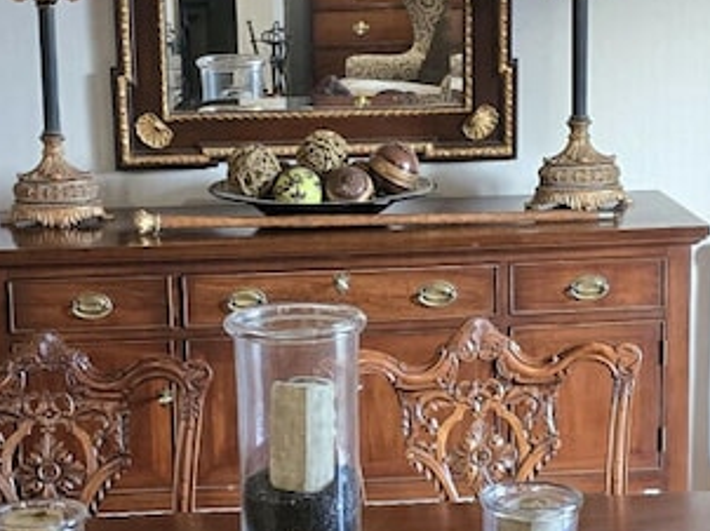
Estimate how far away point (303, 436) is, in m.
2.41
